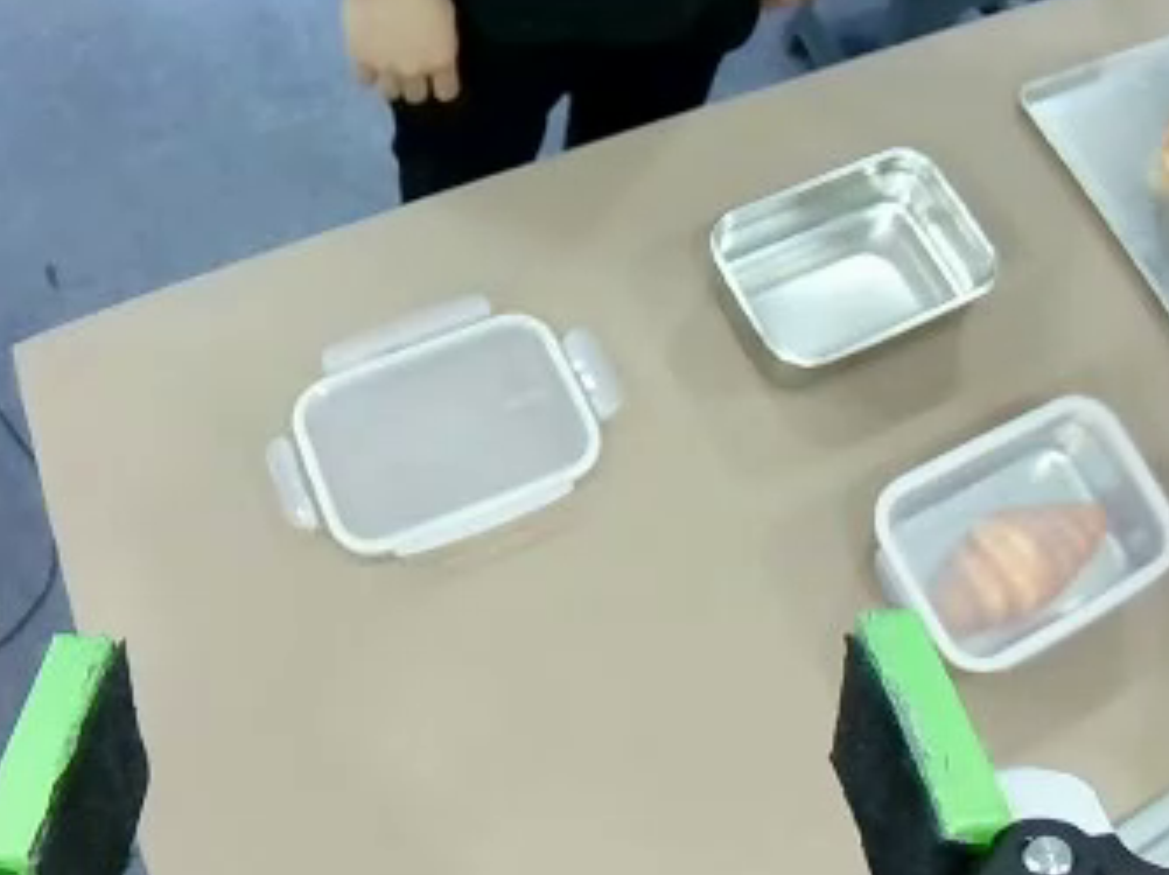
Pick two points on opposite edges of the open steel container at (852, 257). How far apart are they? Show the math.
Actual size ≈ 18.4 cm
Edge pixels: (737, 307), (969, 207)
Size in pixels = √((969 − 737)² + (307 − 207)²) = 253 px
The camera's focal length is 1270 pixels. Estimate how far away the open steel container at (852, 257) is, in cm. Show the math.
Distance from the camera = focal length × actual size ÷ size in pixels = 1270 × 18.4 ÷ 253 = 92.4 cm
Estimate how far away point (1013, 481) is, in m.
0.807
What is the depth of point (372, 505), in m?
0.809
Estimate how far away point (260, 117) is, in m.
2.088
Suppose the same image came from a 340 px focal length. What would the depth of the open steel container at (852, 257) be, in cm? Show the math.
Distance from the camera = focal length × actual size ÷ size in pixels = 340 × 18.4 ÷ 253 = 24.7 cm
